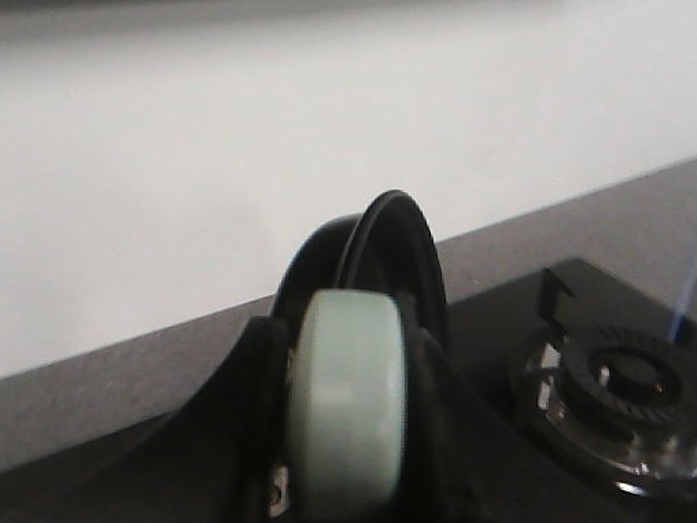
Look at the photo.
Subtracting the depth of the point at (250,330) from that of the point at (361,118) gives 50.0 cm.
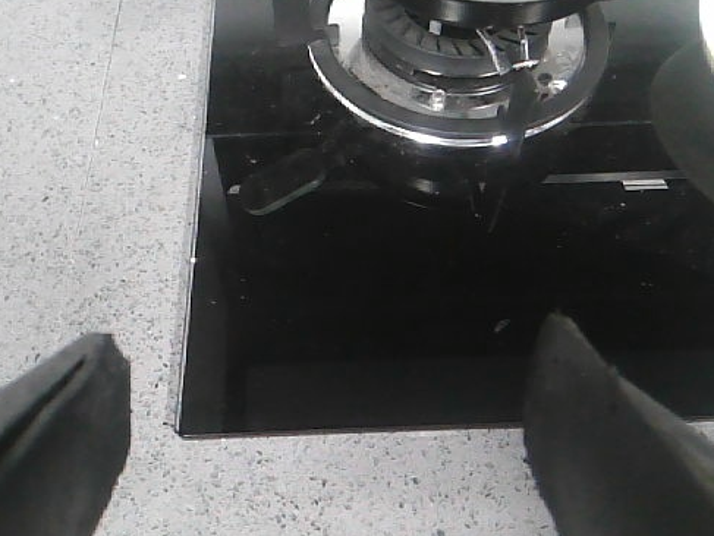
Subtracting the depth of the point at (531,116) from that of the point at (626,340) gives -5.4 cm.
